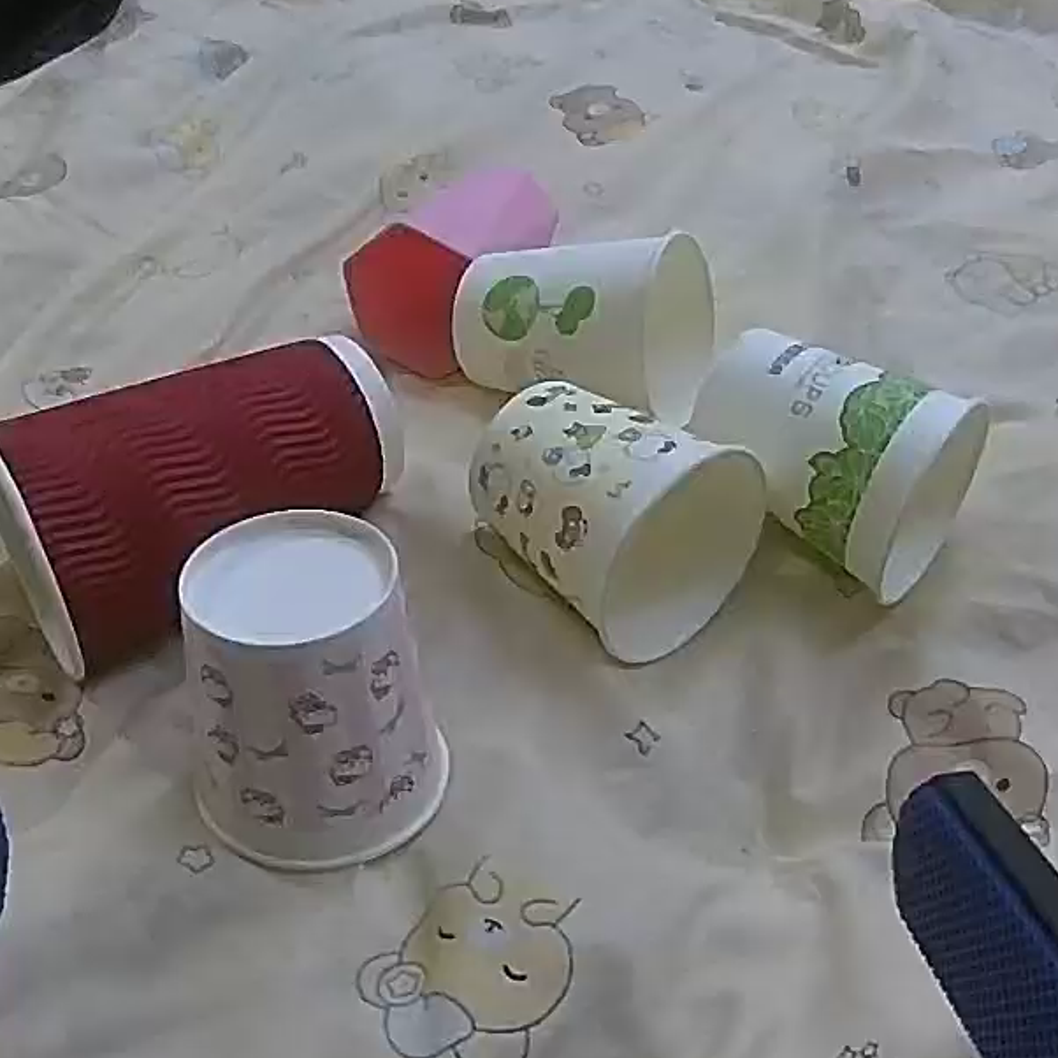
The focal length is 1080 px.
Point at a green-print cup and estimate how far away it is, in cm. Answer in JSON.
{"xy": [867, 456], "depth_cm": 30.1}
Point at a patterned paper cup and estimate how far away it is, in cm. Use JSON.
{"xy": [644, 519], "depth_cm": 28.6}
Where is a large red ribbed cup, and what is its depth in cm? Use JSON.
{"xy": [106, 487], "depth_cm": 30.3}
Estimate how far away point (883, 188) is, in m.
0.494
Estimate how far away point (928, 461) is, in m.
0.290
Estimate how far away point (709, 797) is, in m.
0.280
